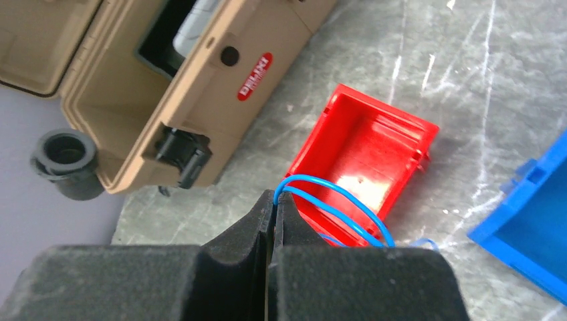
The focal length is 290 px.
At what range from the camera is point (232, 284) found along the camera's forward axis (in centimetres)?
4.7

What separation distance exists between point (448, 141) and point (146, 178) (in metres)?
0.364

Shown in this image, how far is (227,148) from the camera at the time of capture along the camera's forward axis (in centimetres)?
46.4

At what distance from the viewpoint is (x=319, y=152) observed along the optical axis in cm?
36.1

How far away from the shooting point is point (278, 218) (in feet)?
0.335

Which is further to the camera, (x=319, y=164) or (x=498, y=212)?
(x=319, y=164)

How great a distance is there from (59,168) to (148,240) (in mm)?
285

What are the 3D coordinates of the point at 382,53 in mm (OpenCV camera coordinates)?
(129, -146, 397)

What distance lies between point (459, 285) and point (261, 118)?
35.1 cm

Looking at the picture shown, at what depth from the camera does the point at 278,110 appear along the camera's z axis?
0.465 metres

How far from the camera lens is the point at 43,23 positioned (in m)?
0.423

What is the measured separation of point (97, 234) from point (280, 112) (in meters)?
0.508

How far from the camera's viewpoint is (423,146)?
0.280 m

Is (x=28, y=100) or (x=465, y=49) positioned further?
(x=28, y=100)

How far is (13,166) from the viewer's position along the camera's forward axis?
48.5 centimetres

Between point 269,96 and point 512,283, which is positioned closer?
point 512,283

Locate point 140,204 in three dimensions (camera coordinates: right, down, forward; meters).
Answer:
(-0.307, 0.094, 0.596)
